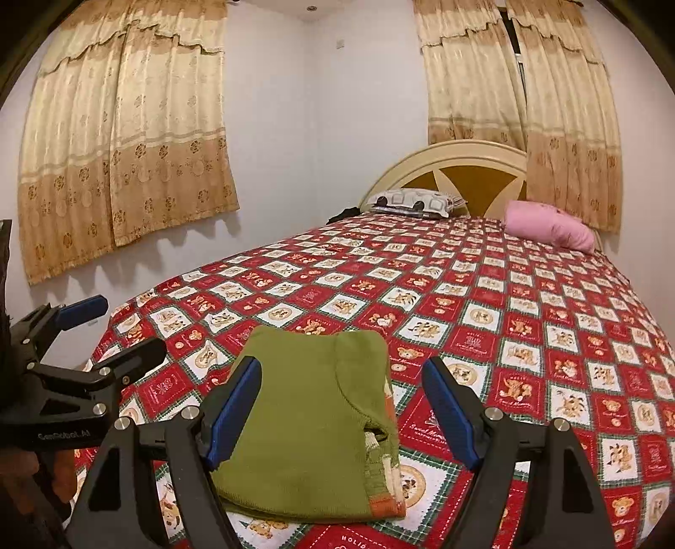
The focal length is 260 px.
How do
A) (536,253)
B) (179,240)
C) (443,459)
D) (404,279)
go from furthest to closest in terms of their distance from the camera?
(179,240), (536,253), (404,279), (443,459)

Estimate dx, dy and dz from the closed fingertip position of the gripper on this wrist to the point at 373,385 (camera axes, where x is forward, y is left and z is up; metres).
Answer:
(0.146, -0.037, -0.069)

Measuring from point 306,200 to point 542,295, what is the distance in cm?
213.4

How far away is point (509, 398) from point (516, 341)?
0.154m

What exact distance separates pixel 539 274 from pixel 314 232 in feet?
3.299

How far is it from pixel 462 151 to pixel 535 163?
52.8 cm

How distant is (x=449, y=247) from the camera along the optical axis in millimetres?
922

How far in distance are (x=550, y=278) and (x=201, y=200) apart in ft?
6.057

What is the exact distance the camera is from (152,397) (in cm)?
30.1

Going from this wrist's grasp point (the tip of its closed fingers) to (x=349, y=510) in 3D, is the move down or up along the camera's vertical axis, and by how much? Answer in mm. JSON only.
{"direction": "down", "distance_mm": 139}

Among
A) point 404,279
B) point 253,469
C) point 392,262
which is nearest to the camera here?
point 253,469

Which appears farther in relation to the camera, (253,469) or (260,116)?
(260,116)

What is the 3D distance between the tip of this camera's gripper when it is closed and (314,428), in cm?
14.3

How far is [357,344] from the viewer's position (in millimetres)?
347

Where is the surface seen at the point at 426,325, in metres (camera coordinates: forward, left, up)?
(0.465, -0.162, -0.064)

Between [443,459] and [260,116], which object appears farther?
[260,116]

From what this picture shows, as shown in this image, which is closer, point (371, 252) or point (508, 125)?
point (371, 252)

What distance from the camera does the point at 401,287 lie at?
605 mm

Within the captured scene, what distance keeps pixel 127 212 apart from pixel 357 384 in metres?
1.475

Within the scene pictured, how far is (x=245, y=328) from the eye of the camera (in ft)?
1.574

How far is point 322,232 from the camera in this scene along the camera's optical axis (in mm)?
1221

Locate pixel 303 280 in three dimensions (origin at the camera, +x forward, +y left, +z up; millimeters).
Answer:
(684, 96, 28)

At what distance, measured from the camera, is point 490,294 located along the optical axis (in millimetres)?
546

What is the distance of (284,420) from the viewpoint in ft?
0.790

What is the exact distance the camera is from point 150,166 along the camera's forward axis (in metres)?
1.074

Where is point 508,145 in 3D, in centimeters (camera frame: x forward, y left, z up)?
(127.3, -114.0, 98.1)

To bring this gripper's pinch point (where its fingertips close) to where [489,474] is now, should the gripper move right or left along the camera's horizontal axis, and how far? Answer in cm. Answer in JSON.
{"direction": "right", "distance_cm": 4.1}
